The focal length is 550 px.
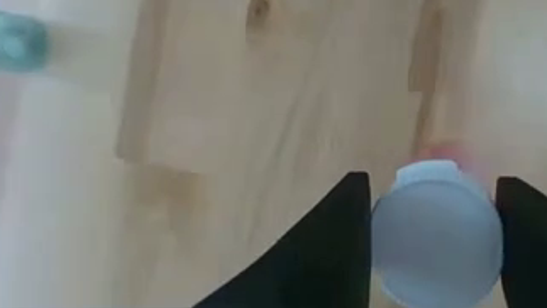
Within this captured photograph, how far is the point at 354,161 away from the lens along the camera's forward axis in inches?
8.04

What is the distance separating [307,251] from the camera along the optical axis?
7.5 cm

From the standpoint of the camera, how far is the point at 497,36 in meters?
0.184

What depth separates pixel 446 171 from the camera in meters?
0.100

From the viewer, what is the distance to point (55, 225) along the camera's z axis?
24.4cm

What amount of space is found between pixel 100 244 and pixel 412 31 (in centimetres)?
14.9

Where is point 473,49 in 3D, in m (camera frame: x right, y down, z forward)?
(0.072, -0.037, 0.187)

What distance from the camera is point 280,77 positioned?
0.688 feet

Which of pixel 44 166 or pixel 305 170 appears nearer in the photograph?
pixel 305 170

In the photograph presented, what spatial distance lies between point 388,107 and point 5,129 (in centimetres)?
15.6

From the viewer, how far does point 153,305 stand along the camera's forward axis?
23.5 centimetres

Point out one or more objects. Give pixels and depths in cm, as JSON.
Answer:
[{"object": "small bottle", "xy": [436, 237], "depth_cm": 9.8}]

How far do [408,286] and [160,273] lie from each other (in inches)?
5.89

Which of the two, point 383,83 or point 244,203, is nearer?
point 383,83

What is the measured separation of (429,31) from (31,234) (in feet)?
0.586

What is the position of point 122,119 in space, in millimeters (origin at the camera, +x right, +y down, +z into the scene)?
(-57, -14, 231)

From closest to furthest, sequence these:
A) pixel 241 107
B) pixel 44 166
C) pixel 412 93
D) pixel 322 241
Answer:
pixel 322 241 → pixel 412 93 → pixel 241 107 → pixel 44 166

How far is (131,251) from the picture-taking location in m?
0.235
